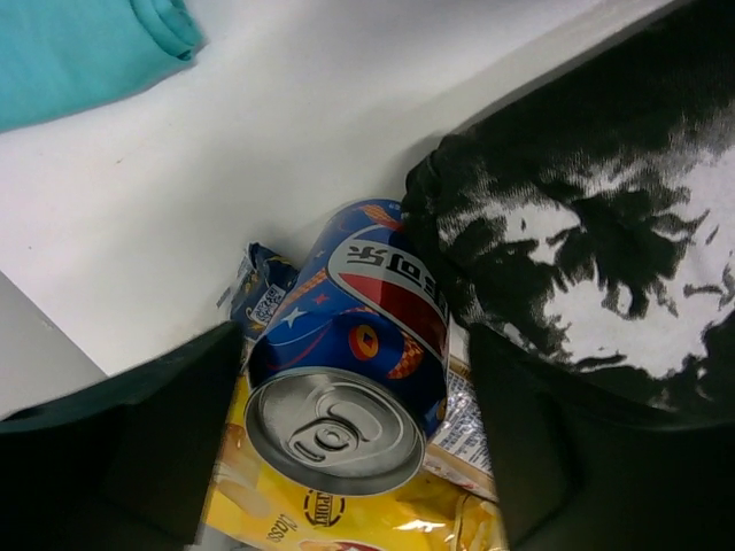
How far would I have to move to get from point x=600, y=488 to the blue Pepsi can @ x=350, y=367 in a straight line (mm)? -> ~68 millimeters
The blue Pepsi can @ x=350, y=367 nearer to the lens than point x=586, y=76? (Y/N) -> Y
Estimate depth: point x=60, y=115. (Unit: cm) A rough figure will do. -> ~20 centimeters
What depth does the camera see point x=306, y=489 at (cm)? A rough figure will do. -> ~25 centimeters
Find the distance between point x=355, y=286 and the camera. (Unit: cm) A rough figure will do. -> ~14 centimeters
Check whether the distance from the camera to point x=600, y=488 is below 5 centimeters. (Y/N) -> N
